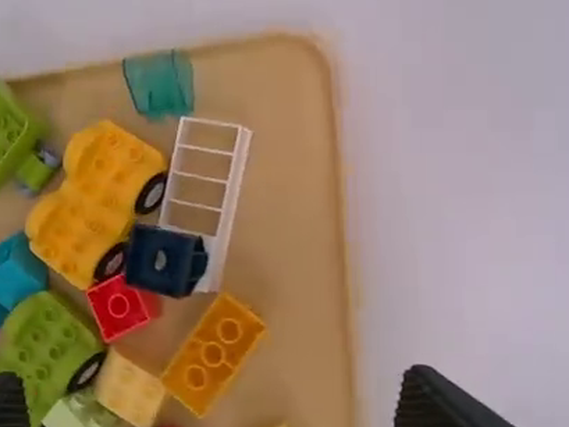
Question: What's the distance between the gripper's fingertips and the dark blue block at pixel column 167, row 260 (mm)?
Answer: 191 millimetres away.

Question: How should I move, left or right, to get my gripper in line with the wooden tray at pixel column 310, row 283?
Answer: I'd say right.

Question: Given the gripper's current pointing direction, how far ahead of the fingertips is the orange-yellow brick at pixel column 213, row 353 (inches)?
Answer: Roughly 6.5 inches ahead of the tips.

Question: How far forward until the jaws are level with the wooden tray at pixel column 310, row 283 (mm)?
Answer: The wooden tray at pixel column 310, row 283: 185 millimetres.

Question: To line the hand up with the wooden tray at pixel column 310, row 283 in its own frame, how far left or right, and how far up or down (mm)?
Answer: The sideways and vertical offset from the gripper's axis to the wooden tray at pixel column 310, row 283 is 56 millimetres to the right and 103 millimetres down.

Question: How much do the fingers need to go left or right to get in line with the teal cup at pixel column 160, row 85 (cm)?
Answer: Something like 3.1 centimetres to the left.

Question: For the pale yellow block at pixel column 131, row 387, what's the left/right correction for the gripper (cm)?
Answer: That's 4.7 centimetres to the left.

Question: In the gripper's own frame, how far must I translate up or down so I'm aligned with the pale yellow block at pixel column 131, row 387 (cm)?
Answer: The gripper's vertical error to the pale yellow block at pixel column 131, row 387, expressed in its own frame, is 16.5 centimetres down.

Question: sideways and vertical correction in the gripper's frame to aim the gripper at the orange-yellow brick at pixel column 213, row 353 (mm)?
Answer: Move the gripper 1 millimetre to the right and 138 millimetres down.

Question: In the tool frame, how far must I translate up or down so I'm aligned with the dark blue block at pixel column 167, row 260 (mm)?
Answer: The gripper's vertical error to the dark blue block at pixel column 167, row 260, expressed in its own frame, is 80 millimetres down.

